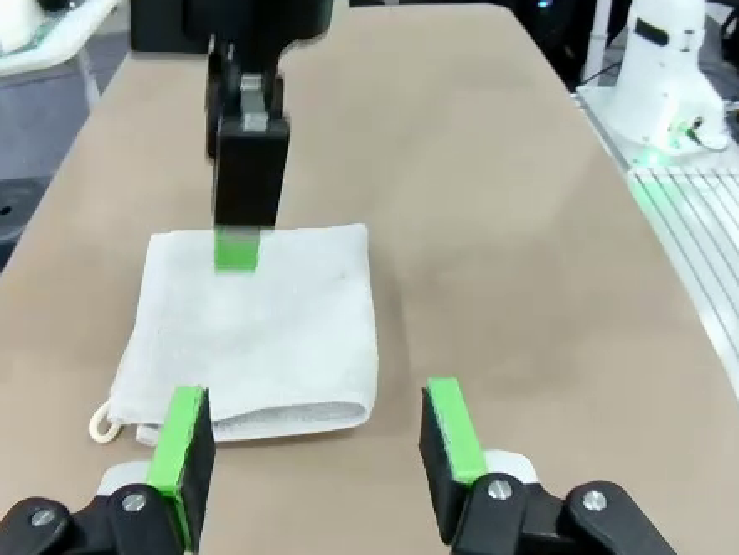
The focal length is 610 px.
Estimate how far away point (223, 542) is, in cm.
32.2
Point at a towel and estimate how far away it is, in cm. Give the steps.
Pixel: (279, 339)
Edges: (129, 339), (374, 330)
Span in the image = √((374 - 129)² + (339 - 330)²) = 245 px
Real span ≈ 18.3 cm
Depth = focal length × real span / span in the image = 610 × 18.3 / 245 = 45.6 cm
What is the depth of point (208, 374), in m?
0.413
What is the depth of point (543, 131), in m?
0.617
